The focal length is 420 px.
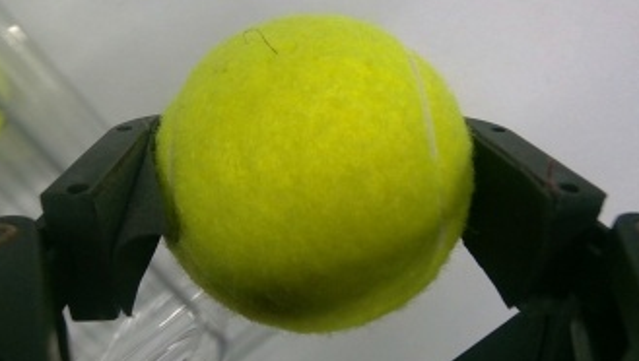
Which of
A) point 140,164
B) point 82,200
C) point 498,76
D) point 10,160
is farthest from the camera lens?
point 498,76

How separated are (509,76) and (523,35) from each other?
2.1 centimetres

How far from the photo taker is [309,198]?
6.6 centimetres

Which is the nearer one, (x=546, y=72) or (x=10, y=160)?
(x=10, y=160)

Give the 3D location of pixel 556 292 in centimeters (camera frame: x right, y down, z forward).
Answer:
(4.3, 2.0, 8.1)

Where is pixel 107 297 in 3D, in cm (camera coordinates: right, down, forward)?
(-3.8, 2.1, 7.3)

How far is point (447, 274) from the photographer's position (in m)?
0.236

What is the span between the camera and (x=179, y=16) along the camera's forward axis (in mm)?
189

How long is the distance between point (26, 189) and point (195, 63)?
3.98 inches

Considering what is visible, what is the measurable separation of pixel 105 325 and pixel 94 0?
158 mm

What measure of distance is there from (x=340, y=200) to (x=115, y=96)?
16.4 cm

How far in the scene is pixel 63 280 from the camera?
0.234 feet

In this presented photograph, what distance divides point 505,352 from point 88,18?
0.281 meters

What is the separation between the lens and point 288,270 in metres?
0.069

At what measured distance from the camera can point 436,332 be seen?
24.2 cm

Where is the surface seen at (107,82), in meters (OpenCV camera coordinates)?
(-0.099, -0.046, 0.189)

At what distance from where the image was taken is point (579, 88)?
0.751ft

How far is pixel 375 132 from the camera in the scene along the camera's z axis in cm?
6.8

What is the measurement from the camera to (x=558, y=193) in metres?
0.074

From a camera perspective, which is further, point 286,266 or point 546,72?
point 546,72

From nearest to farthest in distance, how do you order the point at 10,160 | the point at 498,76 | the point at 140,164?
the point at 140,164, the point at 10,160, the point at 498,76

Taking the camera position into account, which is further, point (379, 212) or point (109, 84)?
point (109, 84)

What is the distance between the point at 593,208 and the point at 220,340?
194mm
